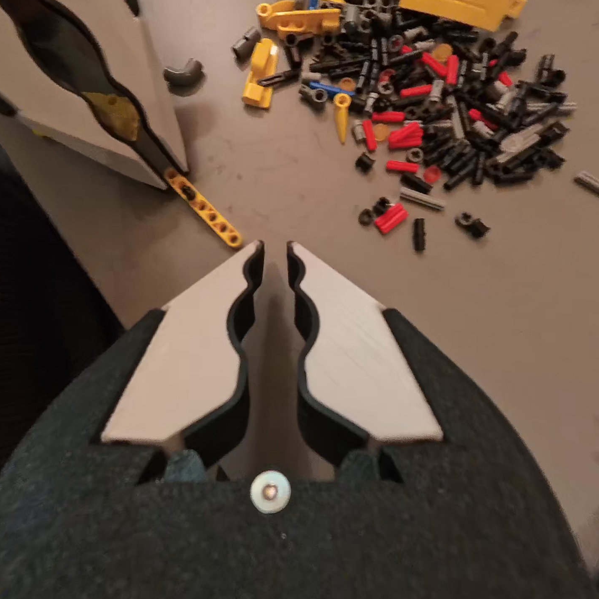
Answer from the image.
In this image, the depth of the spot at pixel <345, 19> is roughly 16.8 cm.
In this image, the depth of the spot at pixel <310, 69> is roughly 17.4 cm.
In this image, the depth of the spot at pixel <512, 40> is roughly 17.3 cm.
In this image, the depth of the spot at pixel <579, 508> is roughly 17.2 cm.
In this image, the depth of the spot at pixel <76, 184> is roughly 17.6 cm.
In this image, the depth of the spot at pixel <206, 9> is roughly 17.8 cm.
